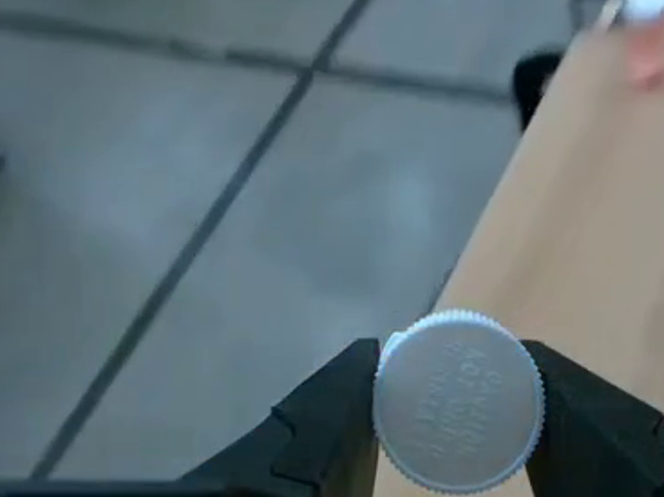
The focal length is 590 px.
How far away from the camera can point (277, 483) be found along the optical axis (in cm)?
5.8

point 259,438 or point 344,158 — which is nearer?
point 259,438

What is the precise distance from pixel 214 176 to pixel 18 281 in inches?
32.40

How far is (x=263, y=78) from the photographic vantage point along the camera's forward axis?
2293 millimetres

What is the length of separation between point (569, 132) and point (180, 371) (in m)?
1.433

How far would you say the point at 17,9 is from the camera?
3576 millimetres

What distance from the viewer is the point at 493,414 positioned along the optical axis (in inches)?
3.34

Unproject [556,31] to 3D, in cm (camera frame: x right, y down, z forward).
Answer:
(70.7, -68.5, 179.0)

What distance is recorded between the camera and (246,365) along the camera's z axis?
164.1 centimetres

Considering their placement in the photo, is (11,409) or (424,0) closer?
(11,409)

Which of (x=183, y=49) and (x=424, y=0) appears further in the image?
(x=183, y=49)

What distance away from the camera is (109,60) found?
2.835 metres

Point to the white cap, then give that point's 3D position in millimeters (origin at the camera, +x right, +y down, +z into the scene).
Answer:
(458, 400), at (19, 23, 86)

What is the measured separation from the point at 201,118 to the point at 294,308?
1.005 meters

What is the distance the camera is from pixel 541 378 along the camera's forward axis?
8.6 centimetres

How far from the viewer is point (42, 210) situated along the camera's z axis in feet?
7.968

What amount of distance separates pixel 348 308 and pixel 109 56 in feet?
6.373

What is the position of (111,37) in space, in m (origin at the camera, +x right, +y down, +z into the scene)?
(-1.040, -1.009, 2.965)
